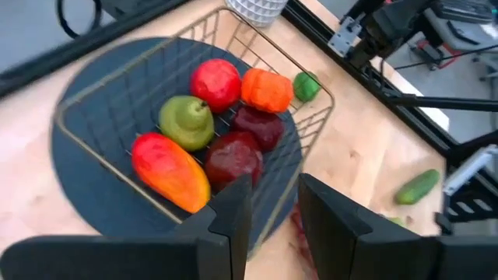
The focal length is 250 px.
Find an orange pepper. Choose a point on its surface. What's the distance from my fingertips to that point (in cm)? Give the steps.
Where the fingertips would meet: pixel (274, 186), depth ≈ 11.0 cm
Orange pepper: pixel (266, 89), depth ≈ 34.4 cm
Ahead = object depth - fingertip depth = 34.4 - 11.0 = 23.4 cm
Right of the fingertips ≈ 1.1 cm
Down from the fingertips ≈ -9.1 cm
Total distance = √(ahead² + right² + down²) = √(23.4² + 1.1² + (-9.1)²) = 25.1 cm
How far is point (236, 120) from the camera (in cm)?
38.5
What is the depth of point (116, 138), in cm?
34.3
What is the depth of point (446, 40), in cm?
86.6
